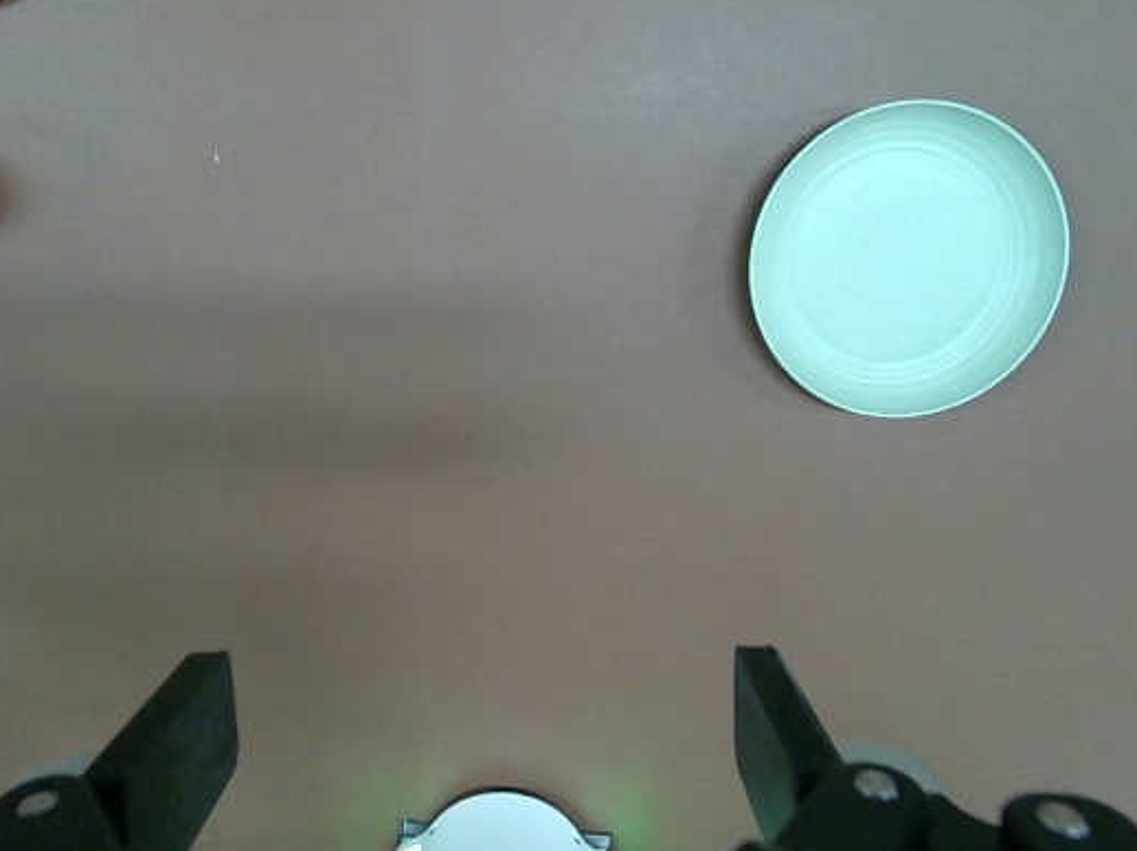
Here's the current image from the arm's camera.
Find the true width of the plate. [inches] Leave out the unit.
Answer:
9.0
